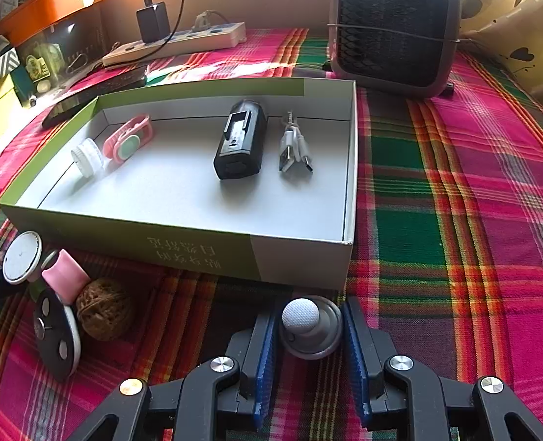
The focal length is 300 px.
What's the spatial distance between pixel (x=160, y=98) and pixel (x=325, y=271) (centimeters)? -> ~21.1 centimeters
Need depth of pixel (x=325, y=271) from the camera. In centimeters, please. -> Its depth is about 11.9 centimeters.
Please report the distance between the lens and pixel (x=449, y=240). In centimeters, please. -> Close to 14.3 centimeters.
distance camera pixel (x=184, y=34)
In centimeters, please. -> Roughly 41.9 centimeters.
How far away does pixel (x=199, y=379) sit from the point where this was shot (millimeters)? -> That's 71 millimeters.
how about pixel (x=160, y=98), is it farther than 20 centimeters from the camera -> yes
